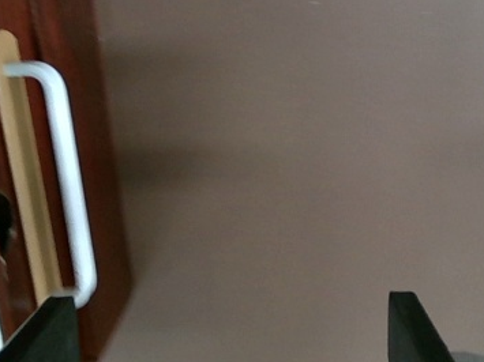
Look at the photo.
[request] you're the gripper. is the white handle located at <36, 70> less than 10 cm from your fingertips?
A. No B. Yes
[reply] A. No
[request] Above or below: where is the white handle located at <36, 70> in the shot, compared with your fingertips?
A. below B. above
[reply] B. above
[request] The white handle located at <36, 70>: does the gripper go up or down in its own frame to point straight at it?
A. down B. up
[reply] B. up
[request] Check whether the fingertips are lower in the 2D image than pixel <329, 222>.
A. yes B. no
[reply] A. yes
